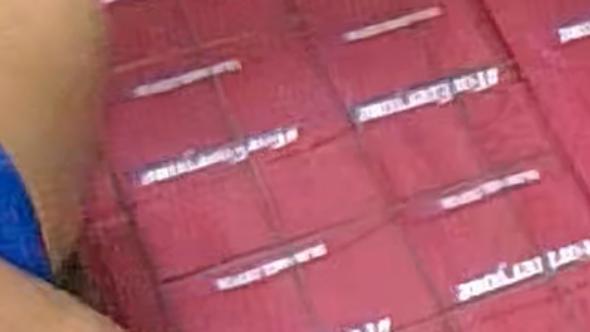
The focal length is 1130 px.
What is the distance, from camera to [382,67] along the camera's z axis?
1.065 metres

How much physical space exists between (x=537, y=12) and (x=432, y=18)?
101 millimetres

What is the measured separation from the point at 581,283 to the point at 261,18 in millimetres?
376

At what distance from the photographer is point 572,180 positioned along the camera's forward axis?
1.021m

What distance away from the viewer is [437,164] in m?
1.020

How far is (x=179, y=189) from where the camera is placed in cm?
95.9

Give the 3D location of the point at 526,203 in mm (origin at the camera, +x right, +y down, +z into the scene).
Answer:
(206, 33, 1009)

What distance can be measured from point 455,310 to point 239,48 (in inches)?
12.02

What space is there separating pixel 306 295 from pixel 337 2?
308mm

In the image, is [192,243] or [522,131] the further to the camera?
[522,131]

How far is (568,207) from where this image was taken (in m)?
1.006

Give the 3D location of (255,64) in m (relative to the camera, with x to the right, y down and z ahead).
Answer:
(-0.036, -0.092, 1.032)

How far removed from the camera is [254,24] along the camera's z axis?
1.055 metres

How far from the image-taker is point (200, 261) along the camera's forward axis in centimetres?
93.6

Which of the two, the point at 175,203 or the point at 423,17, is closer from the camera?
the point at 175,203

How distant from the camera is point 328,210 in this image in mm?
976

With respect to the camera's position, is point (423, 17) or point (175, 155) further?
point (423, 17)

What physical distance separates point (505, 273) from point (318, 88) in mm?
237

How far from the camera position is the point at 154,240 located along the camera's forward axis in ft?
3.069

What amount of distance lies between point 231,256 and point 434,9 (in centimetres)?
33.2

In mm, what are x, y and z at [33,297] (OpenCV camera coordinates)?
(-136, 68, 589)
